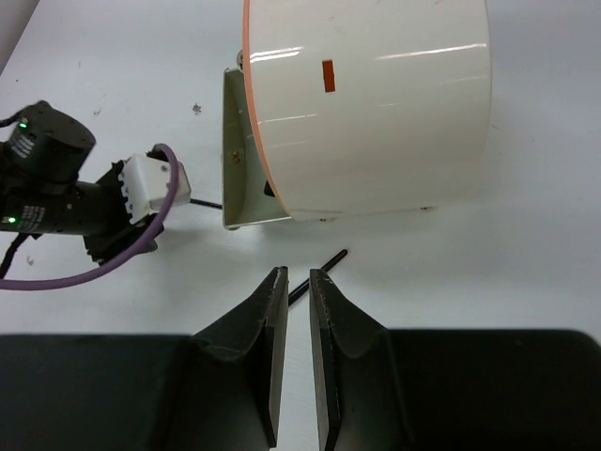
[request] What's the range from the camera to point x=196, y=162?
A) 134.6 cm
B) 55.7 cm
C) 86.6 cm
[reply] B) 55.7 cm
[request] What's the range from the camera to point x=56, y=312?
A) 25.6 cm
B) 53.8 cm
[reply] B) 53.8 cm
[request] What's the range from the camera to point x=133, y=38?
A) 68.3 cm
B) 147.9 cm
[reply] A) 68.3 cm
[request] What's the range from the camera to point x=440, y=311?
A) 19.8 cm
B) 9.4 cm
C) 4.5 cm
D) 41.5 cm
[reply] D) 41.5 cm
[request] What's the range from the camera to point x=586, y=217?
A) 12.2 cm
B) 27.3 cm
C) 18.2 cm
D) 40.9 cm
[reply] D) 40.9 cm
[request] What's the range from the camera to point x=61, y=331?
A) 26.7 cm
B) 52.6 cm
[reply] B) 52.6 cm
